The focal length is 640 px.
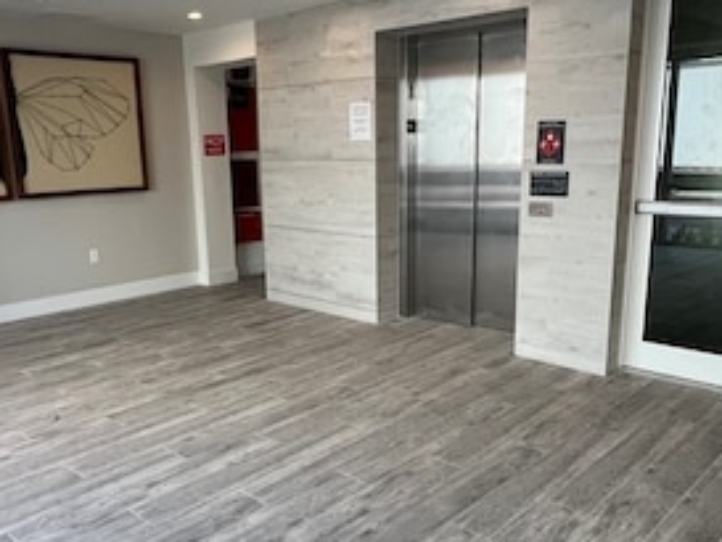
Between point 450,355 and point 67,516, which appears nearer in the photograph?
point 67,516

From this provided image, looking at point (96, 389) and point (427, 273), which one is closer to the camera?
point (96, 389)

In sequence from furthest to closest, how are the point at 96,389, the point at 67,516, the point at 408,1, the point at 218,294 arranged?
the point at 218,294, the point at 408,1, the point at 96,389, the point at 67,516

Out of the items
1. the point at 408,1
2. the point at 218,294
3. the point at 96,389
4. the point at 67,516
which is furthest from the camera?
the point at 218,294

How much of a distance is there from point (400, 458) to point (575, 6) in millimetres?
2863

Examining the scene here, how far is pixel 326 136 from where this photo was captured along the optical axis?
5373mm

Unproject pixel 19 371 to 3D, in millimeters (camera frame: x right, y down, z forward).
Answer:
(-2404, 715, 4359)

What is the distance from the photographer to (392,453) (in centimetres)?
313

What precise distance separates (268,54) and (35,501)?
4183 mm

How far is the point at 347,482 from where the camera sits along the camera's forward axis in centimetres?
286

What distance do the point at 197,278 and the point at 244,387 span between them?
3239 mm

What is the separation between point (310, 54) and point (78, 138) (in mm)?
2332

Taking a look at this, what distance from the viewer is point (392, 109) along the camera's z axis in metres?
5.16

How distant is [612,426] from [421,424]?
3.27 ft

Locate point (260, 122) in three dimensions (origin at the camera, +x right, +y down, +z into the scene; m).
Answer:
(-0.94, -1.32, 5.83)

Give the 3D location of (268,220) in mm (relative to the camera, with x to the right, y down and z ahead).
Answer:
(-897, -452, 6017)

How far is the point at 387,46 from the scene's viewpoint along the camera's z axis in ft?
16.6

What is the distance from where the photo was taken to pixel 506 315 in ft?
16.6

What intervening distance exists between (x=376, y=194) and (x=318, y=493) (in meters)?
2.86

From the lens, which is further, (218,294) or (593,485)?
(218,294)

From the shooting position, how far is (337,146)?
5305mm

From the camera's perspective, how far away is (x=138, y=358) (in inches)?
181

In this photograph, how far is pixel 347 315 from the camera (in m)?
5.59
